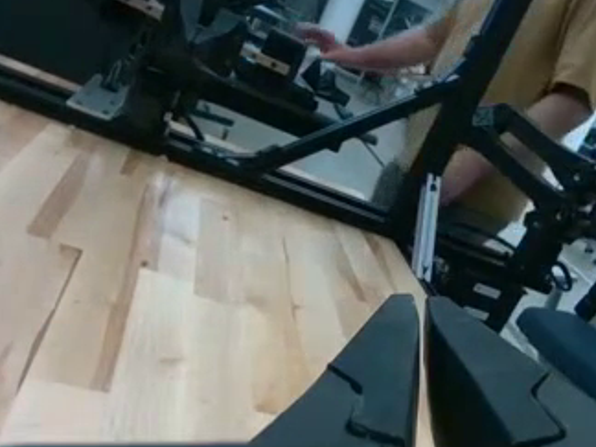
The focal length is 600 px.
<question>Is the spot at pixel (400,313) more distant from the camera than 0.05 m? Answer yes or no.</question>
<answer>Yes.</answer>
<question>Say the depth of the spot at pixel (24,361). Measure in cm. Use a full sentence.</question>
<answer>Along the camera's viewing axis, the spot at pixel (24,361) is 29.1 cm out.</answer>
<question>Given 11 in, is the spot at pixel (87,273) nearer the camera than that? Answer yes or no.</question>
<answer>No.</answer>
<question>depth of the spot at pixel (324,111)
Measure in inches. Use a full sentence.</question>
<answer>The distance from the camera to the spot at pixel (324,111) is 31.8 in.</answer>
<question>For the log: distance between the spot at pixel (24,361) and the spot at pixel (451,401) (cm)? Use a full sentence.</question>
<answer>Going straight from the spot at pixel (24,361) to the spot at pixel (451,401) covers 25.9 cm.</answer>
